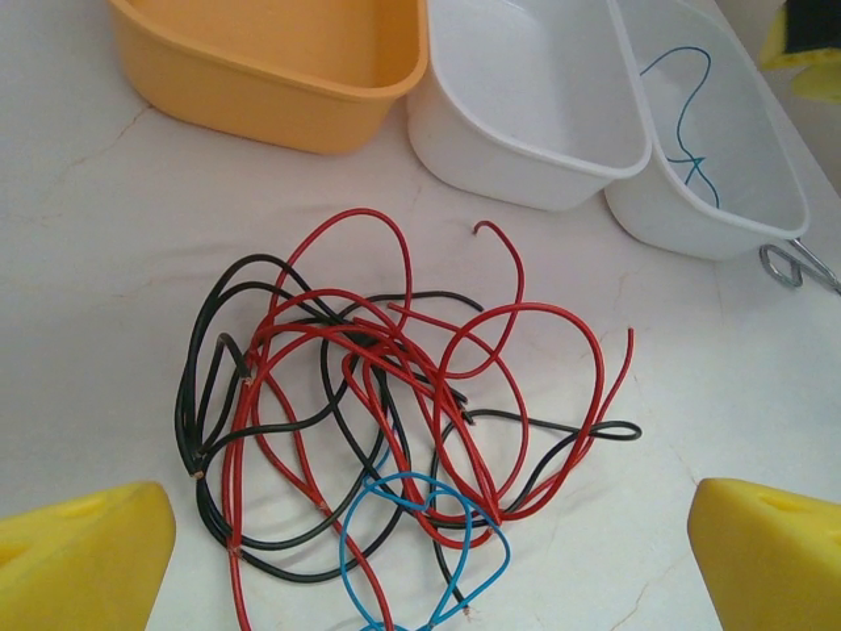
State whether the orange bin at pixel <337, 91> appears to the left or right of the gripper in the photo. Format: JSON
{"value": "left"}

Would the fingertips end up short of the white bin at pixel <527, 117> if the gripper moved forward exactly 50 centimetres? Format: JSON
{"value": false}

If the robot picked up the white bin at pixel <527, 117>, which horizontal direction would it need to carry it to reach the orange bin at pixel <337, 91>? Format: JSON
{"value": "left"}

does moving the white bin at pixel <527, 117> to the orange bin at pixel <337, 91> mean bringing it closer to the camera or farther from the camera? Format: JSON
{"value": "closer"}

